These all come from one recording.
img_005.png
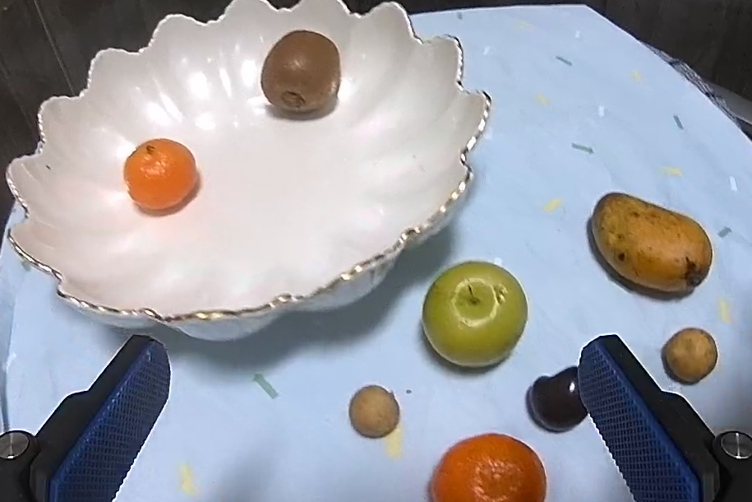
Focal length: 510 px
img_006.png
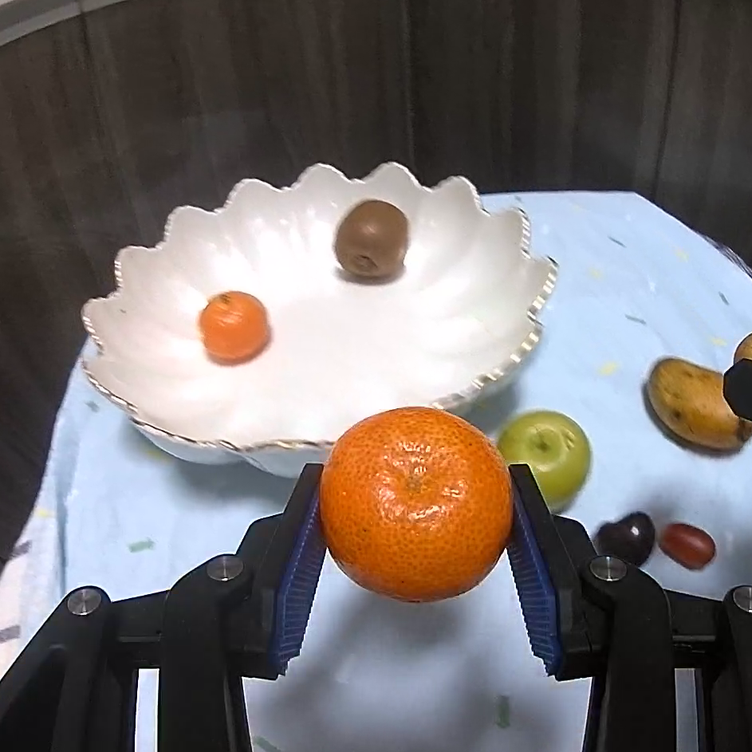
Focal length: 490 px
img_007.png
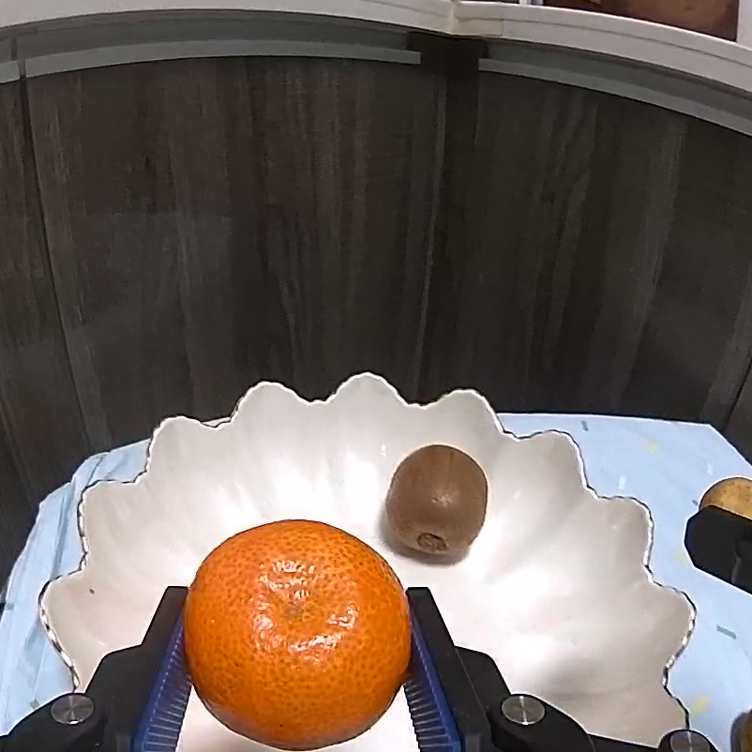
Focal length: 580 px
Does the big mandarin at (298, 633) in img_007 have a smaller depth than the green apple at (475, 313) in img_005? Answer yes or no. Yes
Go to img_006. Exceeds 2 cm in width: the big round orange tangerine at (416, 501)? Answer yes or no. Yes
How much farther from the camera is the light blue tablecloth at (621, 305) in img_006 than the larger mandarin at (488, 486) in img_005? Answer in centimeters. 18.7
